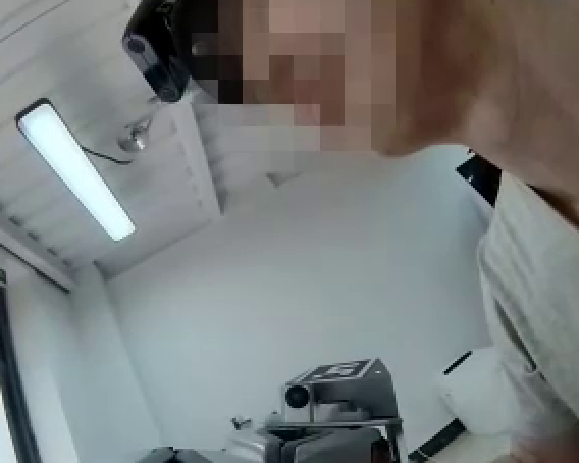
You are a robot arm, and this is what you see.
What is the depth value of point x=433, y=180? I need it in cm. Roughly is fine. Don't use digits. Three hundred thirty-four centimetres
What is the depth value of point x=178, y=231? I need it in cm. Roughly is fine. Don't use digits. Two hundred eighty centimetres
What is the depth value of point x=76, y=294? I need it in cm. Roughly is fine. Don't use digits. Two hundred fifteen centimetres
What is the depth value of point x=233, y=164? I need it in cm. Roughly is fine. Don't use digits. Two hundred seventy-one centimetres
